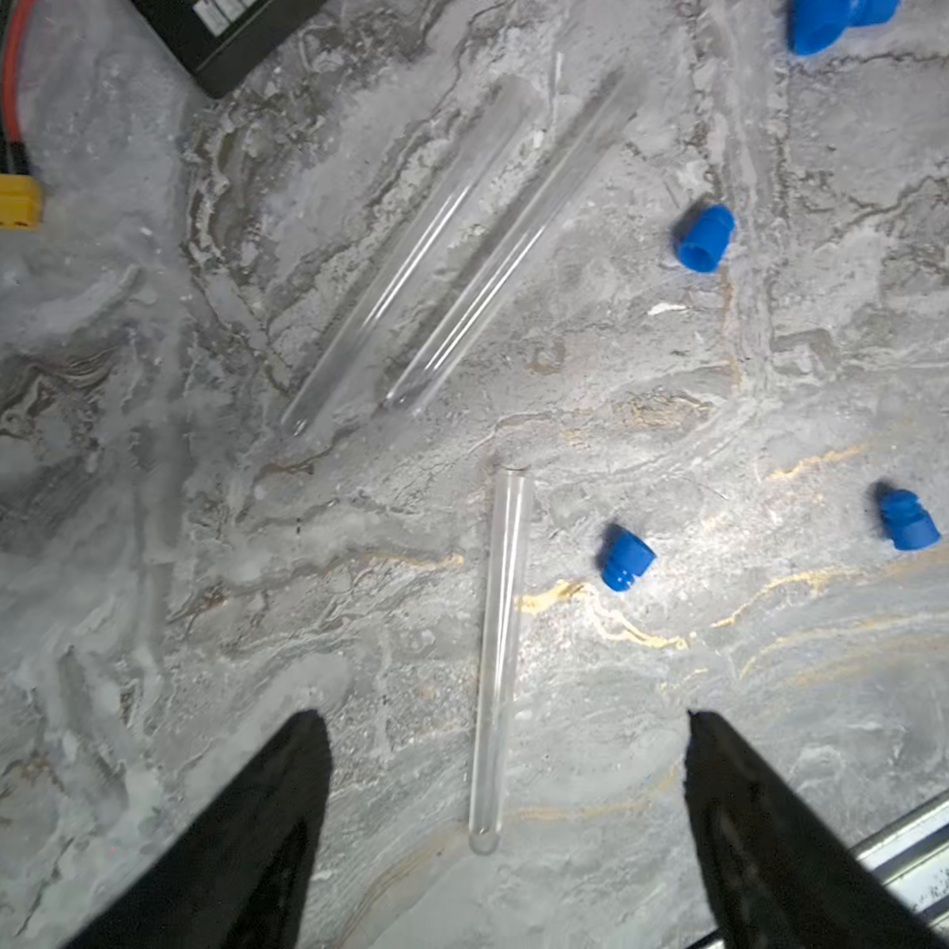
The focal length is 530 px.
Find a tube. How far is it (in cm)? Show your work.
Location: (512, 492)
Opposite edges: (480, 854), (515, 471)
Size in the image = √((515 - 480)² + (854 - 471)²) = 385 px
Actual size ≈ 15.7 cm
Distance from the camera = focal length × actual size / size in the image = 530 × 15.7 / 385 = 21.6 cm
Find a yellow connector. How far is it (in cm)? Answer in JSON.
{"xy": [10, 192], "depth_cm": 18.5}
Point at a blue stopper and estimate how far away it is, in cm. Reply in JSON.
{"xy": [701, 248], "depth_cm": 20.4}
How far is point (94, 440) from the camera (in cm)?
20.3
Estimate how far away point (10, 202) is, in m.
0.18
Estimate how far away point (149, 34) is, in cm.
19.2
